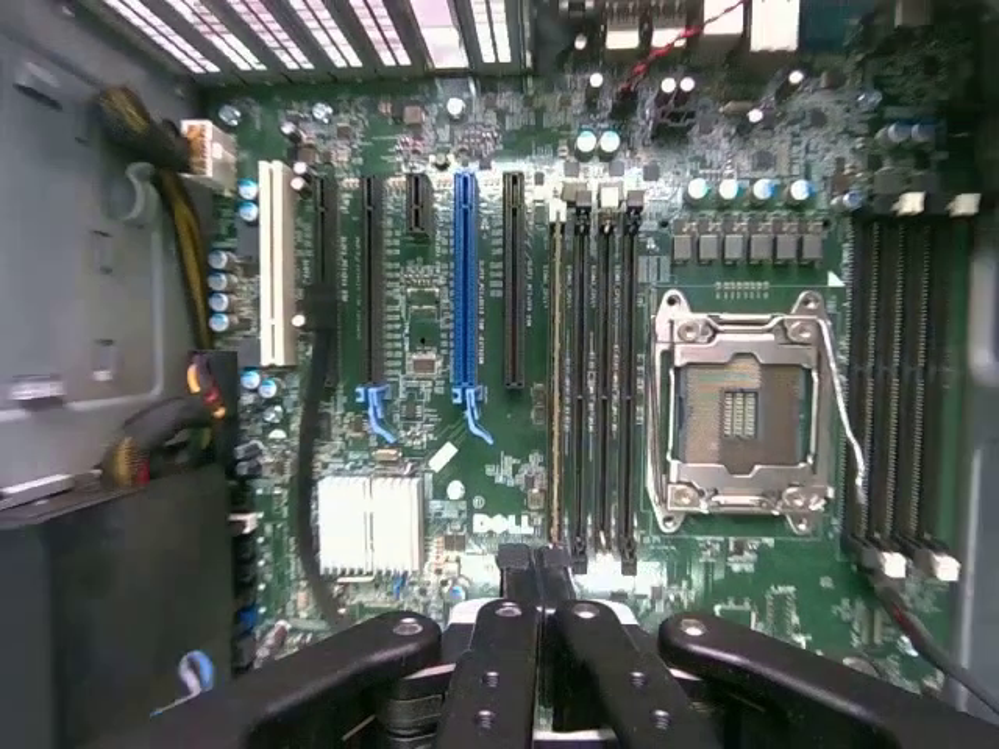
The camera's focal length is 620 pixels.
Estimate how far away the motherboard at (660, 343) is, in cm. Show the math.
Real span: about 32.0 cm
Edge pixels: (216, 339), (961, 347)
Span in pixels = sqrt((961 - 216)^2 + (347 - 339)^2) = 745 px
Depth = focal length * real span / span in pixels = 620 * 32.0 / 745 = 26.6 cm
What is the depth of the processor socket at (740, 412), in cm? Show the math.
Real span: about 8.4 cm
Edge pixels: (740, 314), (740, 514)
Span in pixels = 514 - 314 = 200 px
Depth = focal length * real span / span in pixels = 620 * 8.4 / 200 = 26.0 cm
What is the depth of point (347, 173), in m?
0.269
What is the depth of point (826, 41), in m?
0.249
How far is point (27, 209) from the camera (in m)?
0.186
